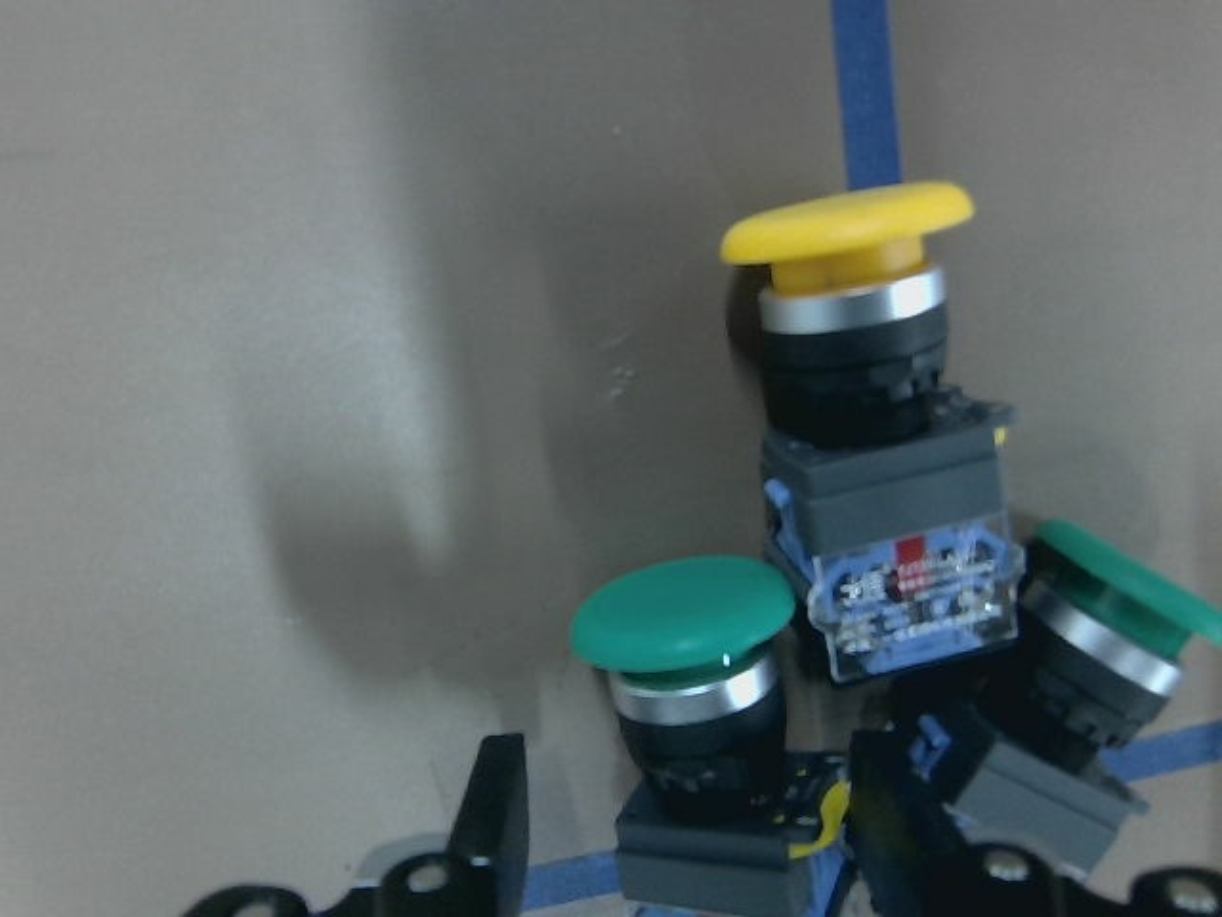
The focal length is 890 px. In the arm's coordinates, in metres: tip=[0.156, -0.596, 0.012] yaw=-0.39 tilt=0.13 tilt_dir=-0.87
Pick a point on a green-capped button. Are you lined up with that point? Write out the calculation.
Green-capped button: at (694, 612)
Going straight down, the gripper lands at: (684, 779)
Offset right in the image ≈ 0.000 m
Offset up in the image ≈ 0.035 m
Image right, in the arm's axes = (cos(yaw), sin(yaw)) = (cos(-0.39), sin(-0.39)) = (0.925, -0.380)
Image up, in the arm's axes = (-sin(yaw), cos(yaw)) = (0.380, 0.925)
Move = offset right × image right + offset up × image up = 0.000 × (0.925, -0.380) + 0.035 × (0.380, 0.925) = (0.013, 0.032) m
New position = tip + move = (0.156, -0.596) + (0.013, 0.032) = (0.169, -0.564) m
Length of the move = √(0.013² + 0.032²) = 0.035 m
Lined up (within 0.02 m)? 0.035 ≥ 0.02, so no
